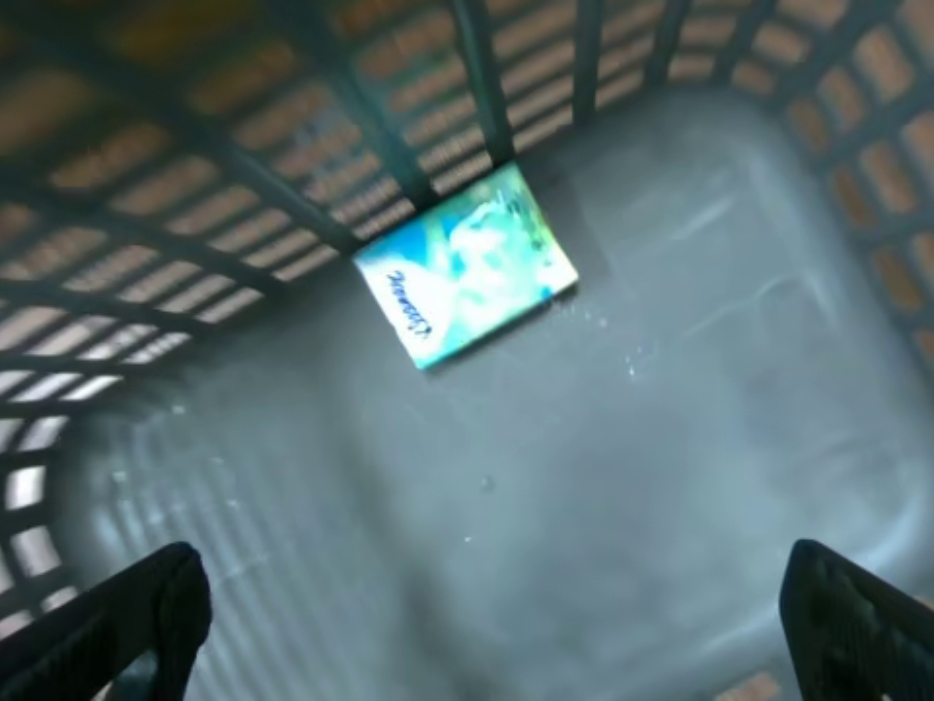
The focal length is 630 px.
How much lateral travel brings the tool tip in line with the basket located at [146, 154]? Use metres. Number only. Positive means right. Answer: -0.080
Given the gripper's current pointing direction, how far ahead of the fingertips is the basket? Use metres. Number only. Answer: 0.080
